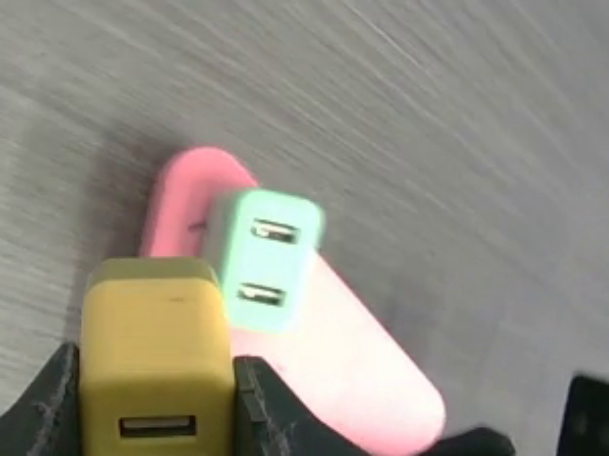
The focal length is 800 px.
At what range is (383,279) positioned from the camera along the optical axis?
0.398 meters

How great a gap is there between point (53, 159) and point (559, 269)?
1.219 ft

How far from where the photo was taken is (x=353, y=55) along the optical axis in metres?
0.367

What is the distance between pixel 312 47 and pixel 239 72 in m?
0.044

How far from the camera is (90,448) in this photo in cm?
12.3

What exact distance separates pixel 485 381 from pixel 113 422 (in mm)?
388

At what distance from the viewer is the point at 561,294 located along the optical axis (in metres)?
0.539

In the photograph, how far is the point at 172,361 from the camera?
0.414ft

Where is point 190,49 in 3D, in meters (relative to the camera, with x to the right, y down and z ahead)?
(-0.042, -0.066, 0.297)

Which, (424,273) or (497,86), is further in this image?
(497,86)

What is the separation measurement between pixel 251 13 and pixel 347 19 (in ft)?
0.191

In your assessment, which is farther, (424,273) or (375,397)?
(424,273)

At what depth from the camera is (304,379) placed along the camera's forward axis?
268 mm

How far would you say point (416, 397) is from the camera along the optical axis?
0.289m

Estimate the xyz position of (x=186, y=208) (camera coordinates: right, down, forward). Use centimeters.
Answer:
(-3.9, -0.6, 25.9)

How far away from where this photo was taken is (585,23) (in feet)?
1.727

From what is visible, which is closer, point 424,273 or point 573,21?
point 424,273

